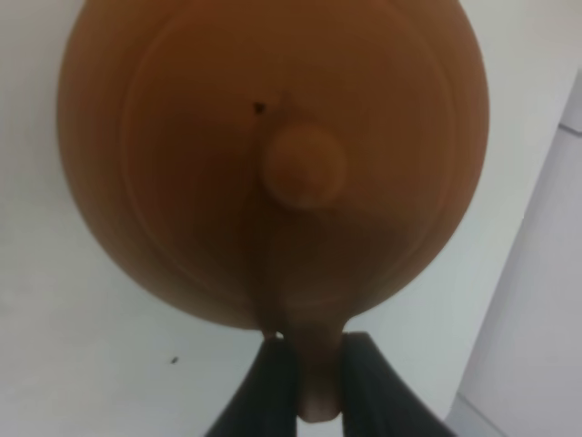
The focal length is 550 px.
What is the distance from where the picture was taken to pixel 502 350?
0.617 m

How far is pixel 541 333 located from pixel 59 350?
1.606ft

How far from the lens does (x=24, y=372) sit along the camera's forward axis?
23.4 cm

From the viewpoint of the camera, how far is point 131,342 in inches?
10.38

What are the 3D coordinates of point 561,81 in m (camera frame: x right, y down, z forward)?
(0.187, -0.096, 0.390)

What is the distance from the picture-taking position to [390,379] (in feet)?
0.313

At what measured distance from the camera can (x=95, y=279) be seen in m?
0.232

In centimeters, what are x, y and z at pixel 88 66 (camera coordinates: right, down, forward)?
(-6.7, -5.0, 18.4)

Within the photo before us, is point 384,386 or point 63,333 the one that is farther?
point 63,333

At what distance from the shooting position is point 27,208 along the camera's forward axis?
197 millimetres

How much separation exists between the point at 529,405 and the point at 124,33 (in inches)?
23.33

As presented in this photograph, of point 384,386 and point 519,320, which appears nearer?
point 384,386

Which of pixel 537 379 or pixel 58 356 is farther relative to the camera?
pixel 537 379

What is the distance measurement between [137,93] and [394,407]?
14.4cm

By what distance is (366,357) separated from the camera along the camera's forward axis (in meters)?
0.102

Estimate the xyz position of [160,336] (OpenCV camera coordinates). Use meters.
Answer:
(-0.065, 0.058, 0.274)

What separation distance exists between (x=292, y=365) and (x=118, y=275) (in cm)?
15.4

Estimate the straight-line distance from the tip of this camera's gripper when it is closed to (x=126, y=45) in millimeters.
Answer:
121

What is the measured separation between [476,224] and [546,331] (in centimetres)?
20.9

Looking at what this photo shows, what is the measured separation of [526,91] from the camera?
367mm

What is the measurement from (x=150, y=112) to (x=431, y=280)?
304 millimetres

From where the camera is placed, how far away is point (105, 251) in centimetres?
22.5

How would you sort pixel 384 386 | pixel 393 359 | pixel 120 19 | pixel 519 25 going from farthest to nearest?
pixel 393 359 > pixel 519 25 > pixel 120 19 > pixel 384 386

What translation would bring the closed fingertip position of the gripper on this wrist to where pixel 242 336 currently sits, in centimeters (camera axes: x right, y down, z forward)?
(-3.2, 3.7, 19.7)

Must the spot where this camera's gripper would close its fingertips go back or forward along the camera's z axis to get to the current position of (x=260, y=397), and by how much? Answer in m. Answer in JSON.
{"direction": "back", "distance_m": 0.031}

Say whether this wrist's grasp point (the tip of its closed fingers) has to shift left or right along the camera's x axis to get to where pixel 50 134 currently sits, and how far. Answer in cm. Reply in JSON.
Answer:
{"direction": "left", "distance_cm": 8.4}

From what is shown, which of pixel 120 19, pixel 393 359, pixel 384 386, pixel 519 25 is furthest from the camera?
pixel 393 359
